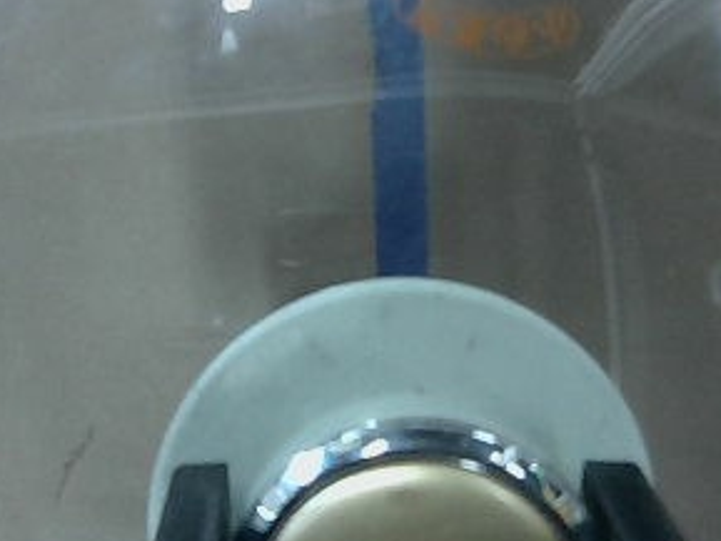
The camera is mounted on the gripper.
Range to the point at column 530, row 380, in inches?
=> ~6.1 inches
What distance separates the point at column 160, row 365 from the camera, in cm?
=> ~22.8 centimetres
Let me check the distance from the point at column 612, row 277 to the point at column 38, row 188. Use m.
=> ~0.108 metres
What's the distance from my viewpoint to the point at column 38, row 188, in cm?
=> ~21.5 centimetres
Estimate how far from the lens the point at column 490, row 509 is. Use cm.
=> ~13.6 centimetres
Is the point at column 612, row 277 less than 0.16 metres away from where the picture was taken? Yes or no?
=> No
